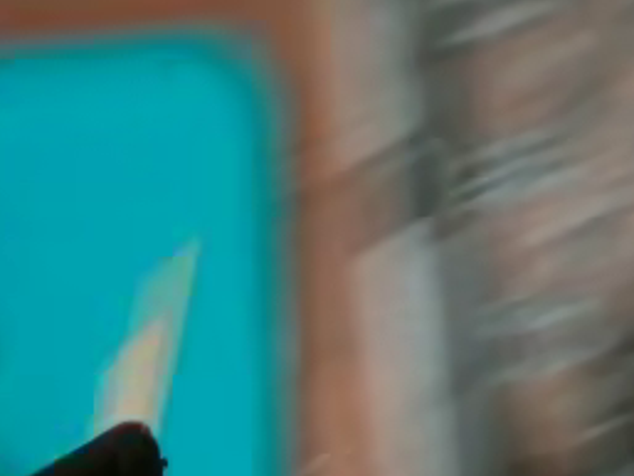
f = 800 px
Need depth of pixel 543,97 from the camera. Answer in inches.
About 12.5 inches.
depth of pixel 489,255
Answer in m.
About 0.308 metres.
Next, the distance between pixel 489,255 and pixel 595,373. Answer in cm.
About 6.4 centimetres.
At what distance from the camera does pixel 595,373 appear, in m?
About 0.307 metres.
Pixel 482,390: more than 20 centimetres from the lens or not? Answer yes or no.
Yes.
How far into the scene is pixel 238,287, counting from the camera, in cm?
About 38.8 centimetres.
